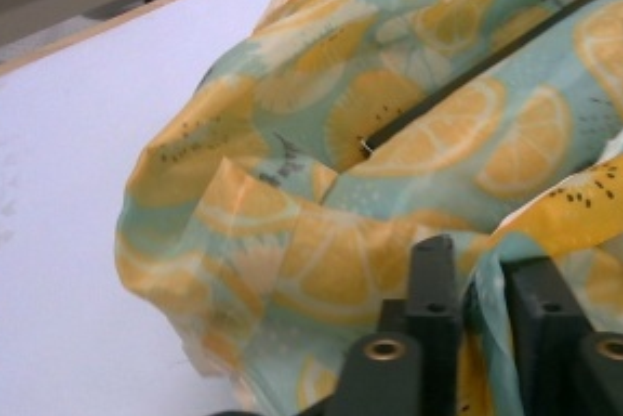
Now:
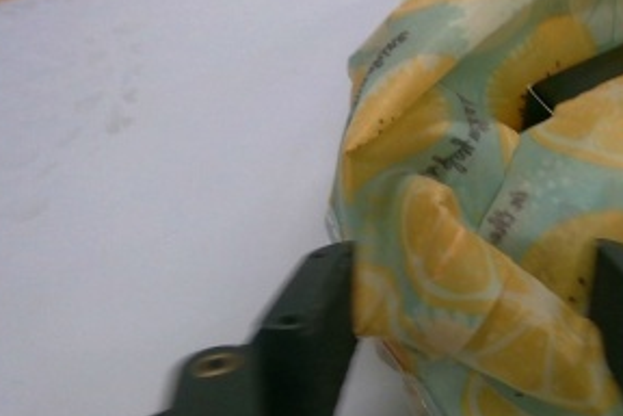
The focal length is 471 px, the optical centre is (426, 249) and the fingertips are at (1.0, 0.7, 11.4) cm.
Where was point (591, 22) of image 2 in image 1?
[410, 74]
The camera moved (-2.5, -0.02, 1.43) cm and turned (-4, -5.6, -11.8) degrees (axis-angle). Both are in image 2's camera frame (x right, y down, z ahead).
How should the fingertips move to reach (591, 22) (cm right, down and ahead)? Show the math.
Match in image 1: (410, 74)
Lens distortion: small
Without the rotation = (410, 74) rotated by (4, 5.6, 11.8) degrees = (497, 40)
Shift in x = 497 − 591 = -94 px
Pixels from centre = 497 − 426 = 71 px
Depth = (focal length × move right − pixels from centre × move ahead) ÷ shift = (471 × (-2.5) − 71 × 1.43) ÷ (-94) = (-1177.5 − 101.53) ÷ (-94) = -1279.03 ÷ (-94) = 13.6 cm
Right of the camera = (x − centre x) × depth ÷ focal length = (591 − 426) × 13.6 ÷ 471 = 4.8 cm
Down from the camera = (y − centre y) × depth ÷ focal length = (22 − 249) × 13.6 ÷ 471 = -6.6 cm
Offset = (right, down, depth) − fingertips = (4.8, -6.6, 13.6) − (1.0, 0.7, 11.4) = (3.8, -7.3, 2.2) cm
Would closing now pinch that exact spot? no
